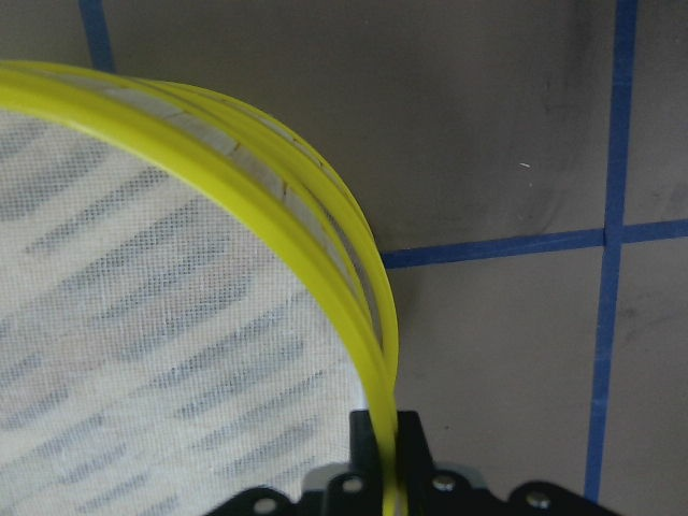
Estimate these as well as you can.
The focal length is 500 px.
> How far is point (x=141, y=397) from where the picture was taken in cm? Number only.
16.5
> Tell me how far into the scene point (x=116, y=374) sits, measured from the camera. I need it in cm. Number only.
16.2
> Estimate the camera's range to point (x=525, y=38). I need it in cm. Number only.
23.1
